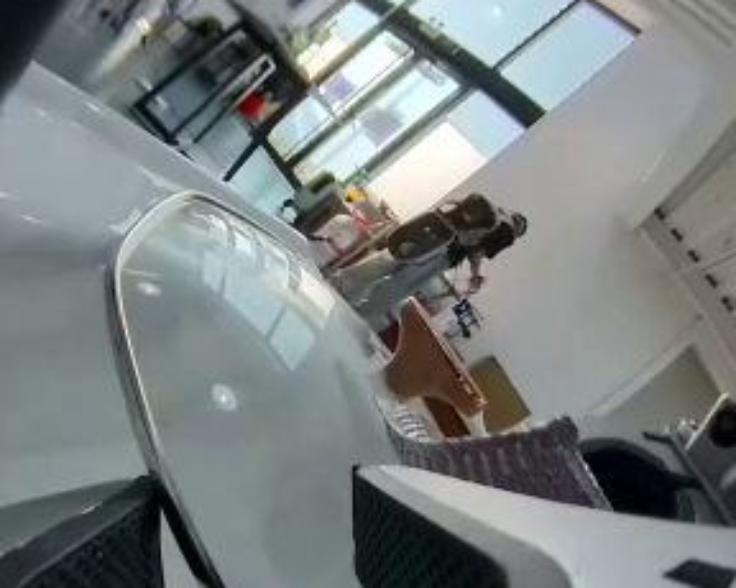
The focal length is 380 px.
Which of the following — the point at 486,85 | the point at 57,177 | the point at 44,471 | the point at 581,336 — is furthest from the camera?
the point at 486,85

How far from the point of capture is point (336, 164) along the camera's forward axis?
4.52 metres

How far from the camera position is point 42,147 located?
0.11 metres

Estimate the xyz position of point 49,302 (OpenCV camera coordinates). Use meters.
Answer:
(-0.095, 0.004, 0.091)

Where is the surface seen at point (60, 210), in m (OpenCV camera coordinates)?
(-0.112, -0.031, 0.111)

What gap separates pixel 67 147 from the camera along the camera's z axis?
129mm

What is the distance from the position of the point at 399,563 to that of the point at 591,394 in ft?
12.60

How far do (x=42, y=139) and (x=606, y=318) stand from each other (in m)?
3.95

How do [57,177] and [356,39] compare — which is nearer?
[57,177]

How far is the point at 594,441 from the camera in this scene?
160 millimetres

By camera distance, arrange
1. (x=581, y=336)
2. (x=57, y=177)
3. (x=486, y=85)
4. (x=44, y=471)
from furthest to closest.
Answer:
(x=486, y=85) → (x=581, y=336) → (x=57, y=177) → (x=44, y=471)

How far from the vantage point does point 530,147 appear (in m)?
3.68

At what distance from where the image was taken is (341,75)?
185.01 inches

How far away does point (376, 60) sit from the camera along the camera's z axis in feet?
15.05

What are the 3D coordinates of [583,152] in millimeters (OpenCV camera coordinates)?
(2109, -1299, 3545)

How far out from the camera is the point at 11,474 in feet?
0.19

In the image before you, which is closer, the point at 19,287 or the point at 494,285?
the point at 19,287

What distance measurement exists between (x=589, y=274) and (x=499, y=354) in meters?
1.06

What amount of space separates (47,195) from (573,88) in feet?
16.27

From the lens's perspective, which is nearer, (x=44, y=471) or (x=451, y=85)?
(x=44, y=471)

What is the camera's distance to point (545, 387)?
339.6cm

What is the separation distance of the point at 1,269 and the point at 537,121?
439.9cm

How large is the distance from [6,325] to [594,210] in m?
4.11
